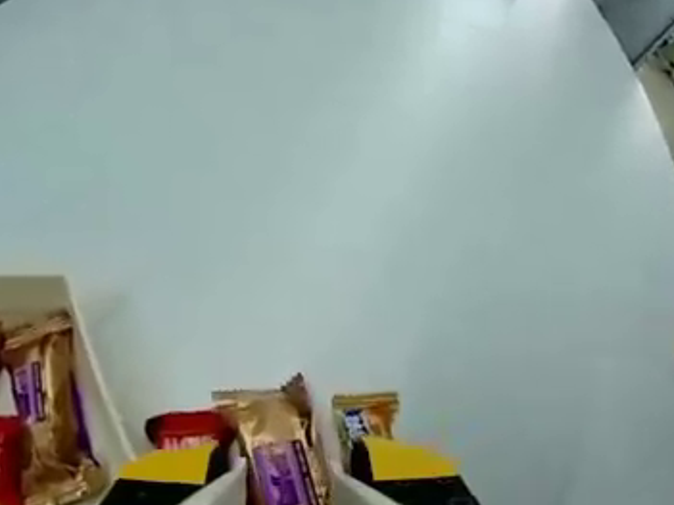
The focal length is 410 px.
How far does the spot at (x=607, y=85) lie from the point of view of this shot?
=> 38.9 cm
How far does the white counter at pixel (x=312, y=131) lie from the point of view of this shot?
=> 25.6 cm
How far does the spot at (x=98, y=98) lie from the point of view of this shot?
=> 27.1 cm
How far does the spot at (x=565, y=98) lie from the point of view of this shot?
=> 33.7 cm
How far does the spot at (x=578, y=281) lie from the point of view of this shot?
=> 20.7 cm
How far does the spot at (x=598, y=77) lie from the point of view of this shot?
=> 39.5 cm
